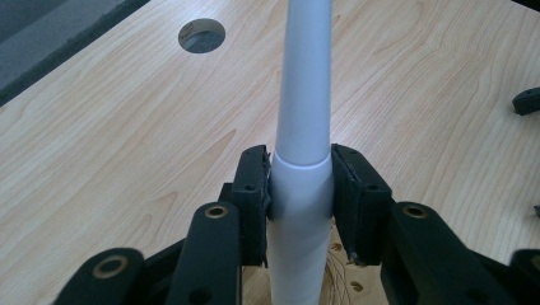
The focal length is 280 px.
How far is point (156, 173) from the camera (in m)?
0.226
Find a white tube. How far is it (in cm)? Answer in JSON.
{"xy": [301, 179], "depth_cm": 8.8}
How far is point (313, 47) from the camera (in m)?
0.076
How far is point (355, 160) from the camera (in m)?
0.092
